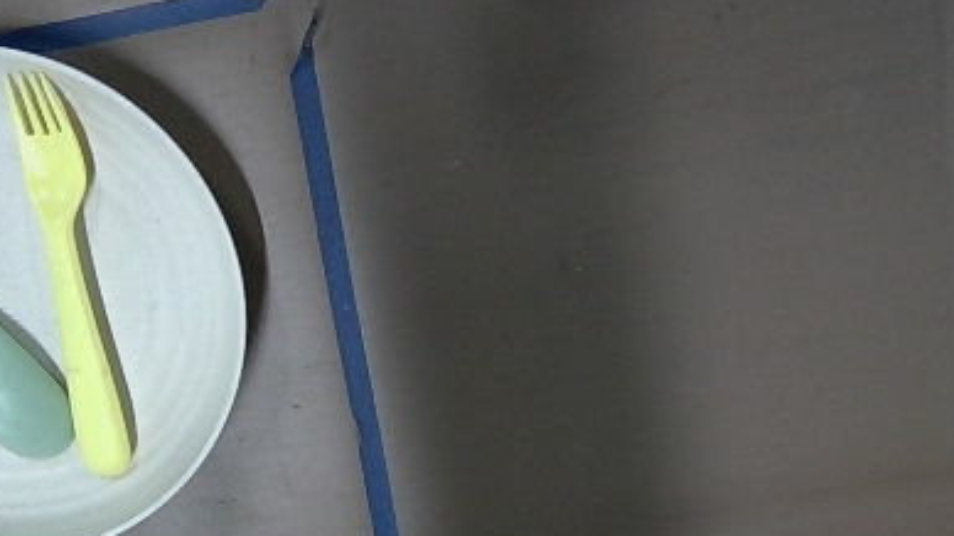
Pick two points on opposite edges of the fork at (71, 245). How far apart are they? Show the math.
Physical size: about 16.2 cm
Opposite edges: (37, 71), (116, 474)
Size in the image = sqrt((116 - 37)^2 + (474 - 71)^2) = 411 px
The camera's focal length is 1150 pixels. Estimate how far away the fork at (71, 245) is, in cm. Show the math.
Depth = focal length * physical size / size in the image = 1150 * 16.2 / 411 = 45.3 cm
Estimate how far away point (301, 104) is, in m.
0.441
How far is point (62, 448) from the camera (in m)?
0.476
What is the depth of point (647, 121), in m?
0.441
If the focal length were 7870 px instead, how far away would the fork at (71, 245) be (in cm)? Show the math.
Depth = focal length * physical size / size in the image = 7870 * 16.2 / 411 = 310.2 cm
